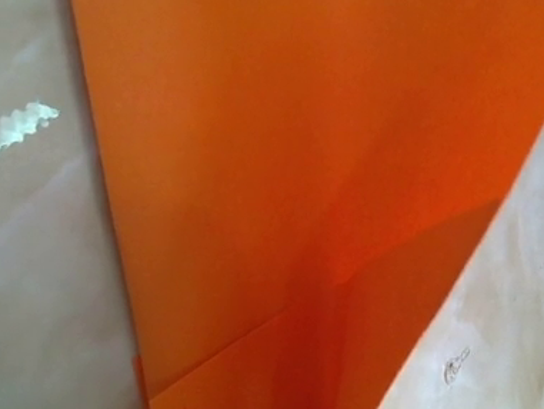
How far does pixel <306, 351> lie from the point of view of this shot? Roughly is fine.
around 9 centimeters
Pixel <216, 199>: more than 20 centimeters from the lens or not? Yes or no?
no
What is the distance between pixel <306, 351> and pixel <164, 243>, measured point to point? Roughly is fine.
around 3 centimeters
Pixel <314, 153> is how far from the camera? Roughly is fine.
around 10 centimeters
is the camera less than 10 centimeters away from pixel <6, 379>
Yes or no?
yes
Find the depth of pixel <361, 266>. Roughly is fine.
around 10 centimeters
